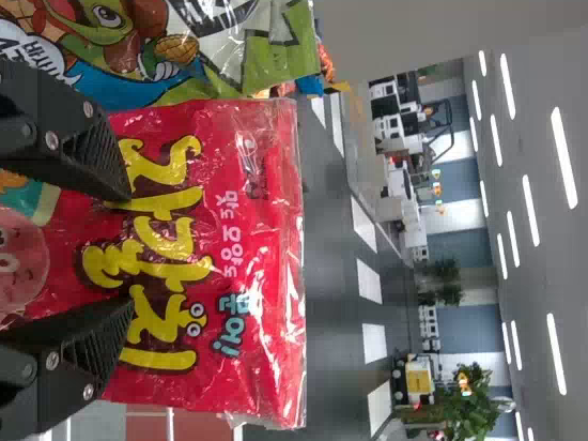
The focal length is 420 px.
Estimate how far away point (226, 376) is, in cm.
16.1
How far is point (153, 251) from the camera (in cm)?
16.1
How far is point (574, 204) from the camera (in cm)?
429.0
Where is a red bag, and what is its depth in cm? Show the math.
Pixel: (202, 247)
Endpoints: (162, 109), (166, 405)
Span in the image = sqrt((166 - 162)^2 + (405 - 109)^2) = 296 px
True span ≈ 12.3 cm
Depth = focal length * true span / span in the image = 420 * 12.3 / 296 = 17.5 cm
